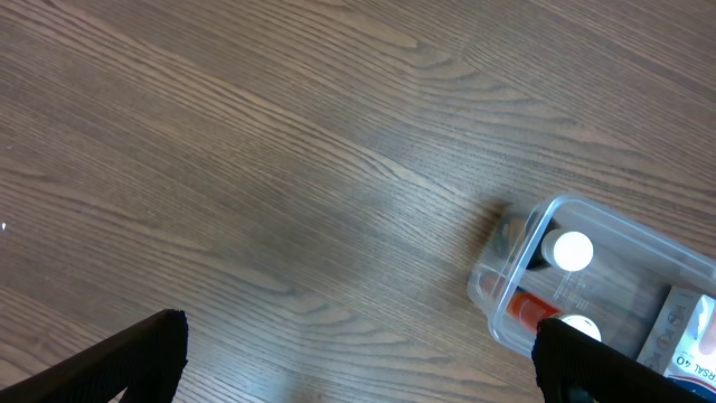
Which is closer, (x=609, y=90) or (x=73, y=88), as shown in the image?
(x=73, y=88)

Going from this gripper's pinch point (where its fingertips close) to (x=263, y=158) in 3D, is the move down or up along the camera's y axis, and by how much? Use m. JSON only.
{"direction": "up", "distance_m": 0.078}

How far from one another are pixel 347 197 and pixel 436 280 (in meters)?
0.126

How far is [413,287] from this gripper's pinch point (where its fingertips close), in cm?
29.1

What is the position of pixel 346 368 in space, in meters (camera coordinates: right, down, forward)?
(-0.015, 0.172, 0.375)

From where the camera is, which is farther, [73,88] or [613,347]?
[613,347]

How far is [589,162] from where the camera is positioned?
38.1cm

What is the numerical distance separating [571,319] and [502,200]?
160mm

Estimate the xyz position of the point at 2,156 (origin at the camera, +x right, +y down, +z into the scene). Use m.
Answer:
(-0.351, -0.046, 0.354)

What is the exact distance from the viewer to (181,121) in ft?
1.182

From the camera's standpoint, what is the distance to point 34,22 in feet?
1.154

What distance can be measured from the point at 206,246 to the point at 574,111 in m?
0.405

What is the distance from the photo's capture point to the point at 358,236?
0.371 m

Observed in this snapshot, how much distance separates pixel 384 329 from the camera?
0.375 m

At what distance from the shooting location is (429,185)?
0.373 meters

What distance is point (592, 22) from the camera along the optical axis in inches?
14.82

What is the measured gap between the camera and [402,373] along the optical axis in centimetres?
37.7

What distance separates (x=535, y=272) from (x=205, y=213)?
1.135ft

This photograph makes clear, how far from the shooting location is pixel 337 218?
0.370 meters

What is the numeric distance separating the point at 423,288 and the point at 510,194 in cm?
13.3

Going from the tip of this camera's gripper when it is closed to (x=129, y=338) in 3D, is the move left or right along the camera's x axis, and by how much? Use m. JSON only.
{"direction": "left", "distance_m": 0.047}

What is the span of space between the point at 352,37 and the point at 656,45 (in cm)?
32.0

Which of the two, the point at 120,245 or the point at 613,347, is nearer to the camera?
the point at 120,245

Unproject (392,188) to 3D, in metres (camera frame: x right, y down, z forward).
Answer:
(0.032, -0.014, 0.372)

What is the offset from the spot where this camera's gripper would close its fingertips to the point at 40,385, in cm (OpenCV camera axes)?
(-4.9, -0.5, -3.8)
